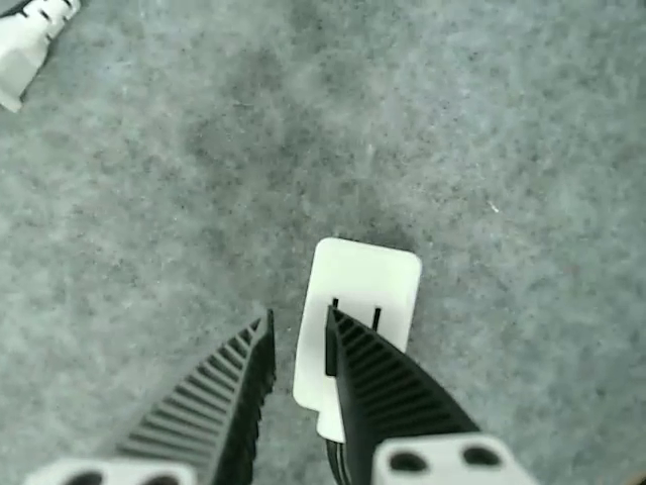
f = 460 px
[INFO] estimated depth of the spot at pixel [189, 390] (inches): 3.6
[INFO] the spot at pixel [193, 388] camera range (inches): 3.6
